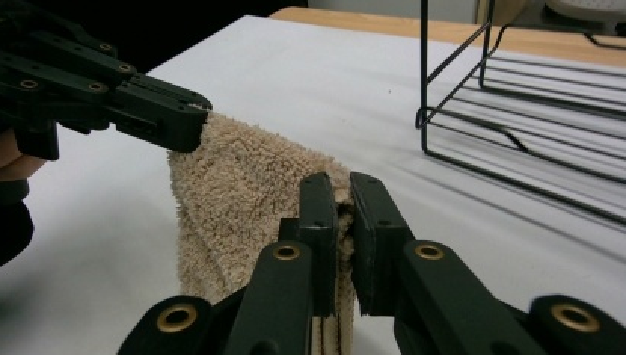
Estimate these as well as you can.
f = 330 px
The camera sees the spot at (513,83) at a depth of 31.1cm.
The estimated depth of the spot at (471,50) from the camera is 36.6cm.
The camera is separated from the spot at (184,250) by 17.5cm.
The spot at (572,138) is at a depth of 25.1cm.
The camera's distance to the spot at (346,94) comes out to 36.0cm.
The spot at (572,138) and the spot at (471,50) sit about 16.2cm from each other.
